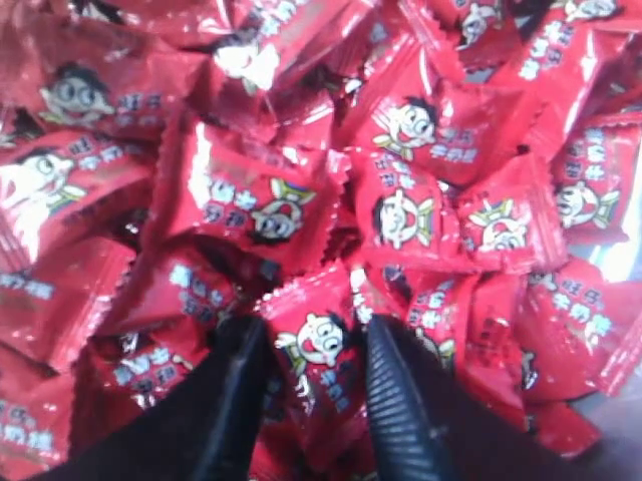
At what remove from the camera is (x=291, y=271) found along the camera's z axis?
0.370 ft

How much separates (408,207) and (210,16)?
5.9cm

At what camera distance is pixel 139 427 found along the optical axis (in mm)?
71

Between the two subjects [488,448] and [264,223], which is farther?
[264,223]

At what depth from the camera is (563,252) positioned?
0.122m

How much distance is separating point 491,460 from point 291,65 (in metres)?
0.083

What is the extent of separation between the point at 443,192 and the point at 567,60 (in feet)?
0.132

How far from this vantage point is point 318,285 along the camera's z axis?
0.108 meters

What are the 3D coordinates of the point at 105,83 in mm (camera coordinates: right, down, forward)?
(-42, -27, 98)

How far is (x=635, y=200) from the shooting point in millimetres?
124

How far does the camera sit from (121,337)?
0.111 meters

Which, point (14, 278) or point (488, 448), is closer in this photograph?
point (488, 448)

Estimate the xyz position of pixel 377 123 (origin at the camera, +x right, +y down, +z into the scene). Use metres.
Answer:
(0.014, -0.023, 0.116)

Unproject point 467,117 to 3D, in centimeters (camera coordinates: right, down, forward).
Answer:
(3.5, -2.4, 11.5)

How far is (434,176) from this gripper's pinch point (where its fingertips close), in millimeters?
51

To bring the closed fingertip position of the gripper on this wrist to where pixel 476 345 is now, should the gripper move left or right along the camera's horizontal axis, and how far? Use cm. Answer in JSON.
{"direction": "right", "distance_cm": 3.6}

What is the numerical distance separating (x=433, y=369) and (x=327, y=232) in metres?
0.037

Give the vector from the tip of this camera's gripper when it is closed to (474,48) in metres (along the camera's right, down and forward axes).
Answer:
(0.039, -0.074, 0.002)

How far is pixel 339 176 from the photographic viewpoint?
0.365 feet

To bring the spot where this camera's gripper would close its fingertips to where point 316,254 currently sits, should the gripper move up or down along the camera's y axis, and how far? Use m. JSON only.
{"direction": "up", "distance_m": 0.024}

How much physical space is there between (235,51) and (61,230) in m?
0.053

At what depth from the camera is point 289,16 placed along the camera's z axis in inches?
4.24

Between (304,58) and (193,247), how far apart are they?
0.049 m

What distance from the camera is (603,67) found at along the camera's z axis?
112 mm
